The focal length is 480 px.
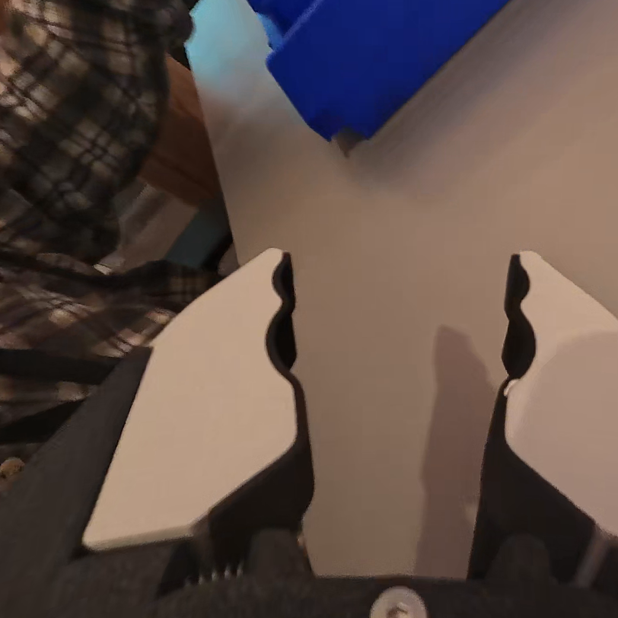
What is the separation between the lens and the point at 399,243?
0.307m

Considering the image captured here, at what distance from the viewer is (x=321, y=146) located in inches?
15.91

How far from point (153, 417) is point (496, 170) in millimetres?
252

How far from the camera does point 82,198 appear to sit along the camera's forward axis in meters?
0.473

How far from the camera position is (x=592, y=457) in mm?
64

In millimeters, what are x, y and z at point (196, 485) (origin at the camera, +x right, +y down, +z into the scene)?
(-14, 24, 71)

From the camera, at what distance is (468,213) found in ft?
0.898

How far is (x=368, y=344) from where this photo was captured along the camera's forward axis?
0.993 ft

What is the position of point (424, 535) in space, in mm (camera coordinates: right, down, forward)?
(61, 113, 237)

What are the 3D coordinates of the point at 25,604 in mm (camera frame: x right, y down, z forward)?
(-30, 33, 62)

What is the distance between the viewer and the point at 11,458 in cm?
32.1

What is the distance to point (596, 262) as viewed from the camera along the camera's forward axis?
209 mm

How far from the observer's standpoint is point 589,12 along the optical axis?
25.0cm
